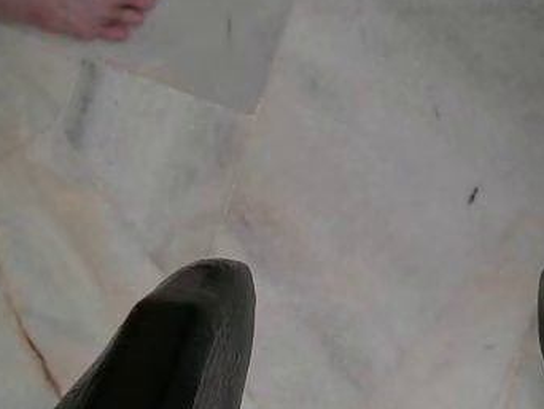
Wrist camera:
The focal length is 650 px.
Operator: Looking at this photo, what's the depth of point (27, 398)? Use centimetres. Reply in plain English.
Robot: The depth is 79.1 centimetres.
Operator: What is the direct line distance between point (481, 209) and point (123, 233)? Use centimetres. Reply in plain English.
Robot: About 38.8 centimetres, straight-line.
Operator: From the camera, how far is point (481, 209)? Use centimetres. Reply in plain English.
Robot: Depth: 61.5 centimetres.
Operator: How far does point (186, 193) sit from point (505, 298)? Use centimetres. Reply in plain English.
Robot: Roughly 34.9 centimetres in a straight line.
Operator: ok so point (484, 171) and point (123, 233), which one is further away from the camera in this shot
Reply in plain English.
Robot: The farther one is point (123, 233).
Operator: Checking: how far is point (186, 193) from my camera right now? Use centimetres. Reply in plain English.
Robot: It's roughly 71.4 centimetres from the lens.
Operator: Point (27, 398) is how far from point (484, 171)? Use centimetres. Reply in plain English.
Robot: My estimate is 58.3 centimetres.
